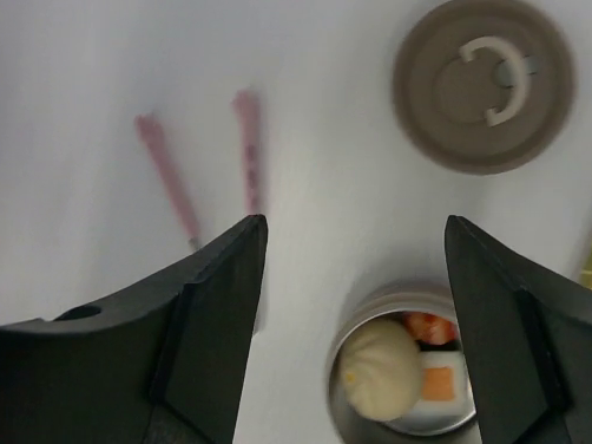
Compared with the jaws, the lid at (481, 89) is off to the right.
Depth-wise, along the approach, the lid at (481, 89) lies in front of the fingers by 0.144m.
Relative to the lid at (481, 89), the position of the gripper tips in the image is lower.
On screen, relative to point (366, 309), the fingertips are higher.
